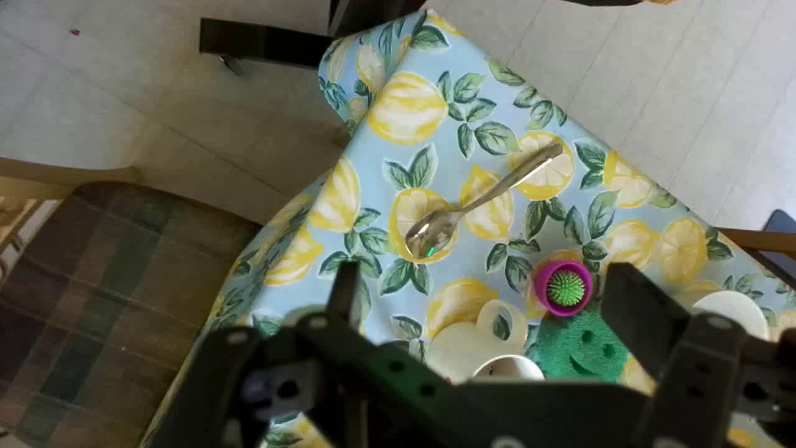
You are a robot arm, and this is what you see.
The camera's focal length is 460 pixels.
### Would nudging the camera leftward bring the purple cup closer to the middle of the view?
No

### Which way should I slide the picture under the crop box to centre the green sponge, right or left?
Left

